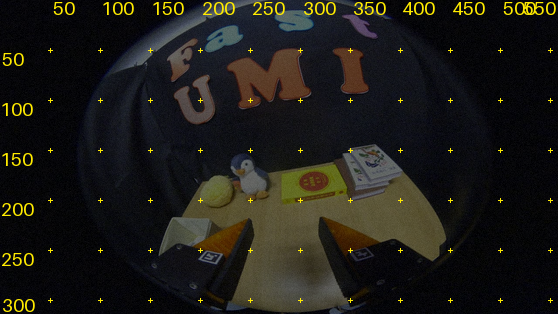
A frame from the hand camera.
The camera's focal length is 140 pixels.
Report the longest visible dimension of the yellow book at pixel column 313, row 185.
26 centimeters.
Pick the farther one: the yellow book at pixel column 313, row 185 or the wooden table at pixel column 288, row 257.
The yellow book.
